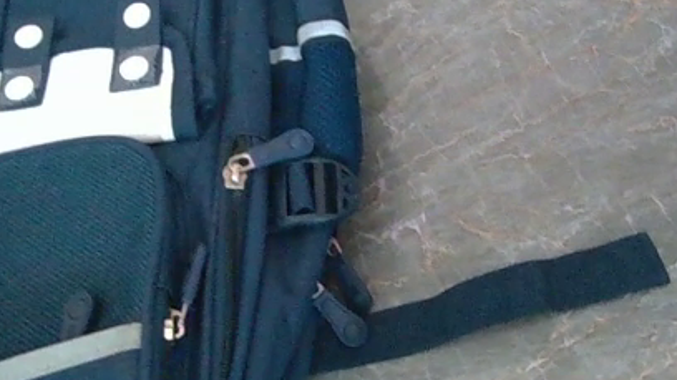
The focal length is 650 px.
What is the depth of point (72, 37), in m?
0.338
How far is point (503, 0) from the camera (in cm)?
38.3
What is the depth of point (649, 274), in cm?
27.4
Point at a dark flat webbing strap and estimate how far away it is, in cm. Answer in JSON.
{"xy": [511, 292], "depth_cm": 28.7}
